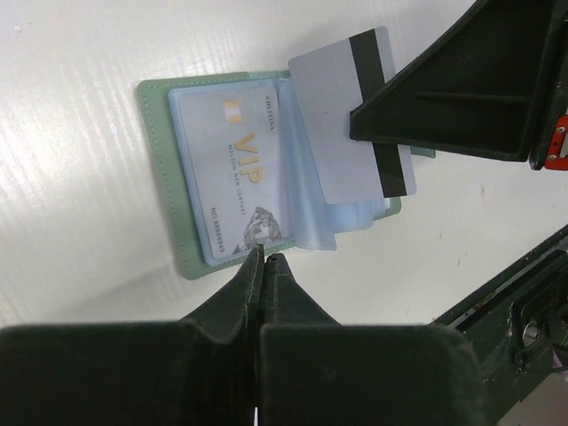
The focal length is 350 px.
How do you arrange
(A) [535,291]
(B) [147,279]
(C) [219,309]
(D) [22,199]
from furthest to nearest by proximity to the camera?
1. (A) [535,291]
2. (B) [147,279]
3. (D) [22,199]
4. (C) [219,309]

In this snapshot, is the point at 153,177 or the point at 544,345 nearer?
the point at 153,177

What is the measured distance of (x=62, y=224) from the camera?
0.528ft

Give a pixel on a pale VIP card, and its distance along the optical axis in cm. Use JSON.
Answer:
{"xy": [238, 169], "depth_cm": 19.5}

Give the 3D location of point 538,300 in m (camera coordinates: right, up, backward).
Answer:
(0.258, -0.085, -0.352)

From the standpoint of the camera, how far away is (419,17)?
24.7cm

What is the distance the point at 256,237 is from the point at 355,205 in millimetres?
65

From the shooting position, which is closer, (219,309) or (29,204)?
(219,309)

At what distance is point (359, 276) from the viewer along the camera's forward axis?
24.7 cm

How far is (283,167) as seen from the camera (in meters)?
0.202

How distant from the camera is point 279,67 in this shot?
0.202 m

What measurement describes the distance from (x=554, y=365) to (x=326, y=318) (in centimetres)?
44.8

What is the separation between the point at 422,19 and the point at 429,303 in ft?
0.715

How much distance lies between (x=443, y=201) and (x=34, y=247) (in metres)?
0.272

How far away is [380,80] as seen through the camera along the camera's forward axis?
16.8 centimetres

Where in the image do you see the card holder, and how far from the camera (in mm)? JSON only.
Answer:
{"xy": [158, 160], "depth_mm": 177}

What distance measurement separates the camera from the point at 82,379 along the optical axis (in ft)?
0.101

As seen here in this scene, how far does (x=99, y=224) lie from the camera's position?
16.8 cm

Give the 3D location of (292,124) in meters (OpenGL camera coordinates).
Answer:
(0.004, 0.053, -0.199)

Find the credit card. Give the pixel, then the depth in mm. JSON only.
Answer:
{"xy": [330, 120], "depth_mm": 189}
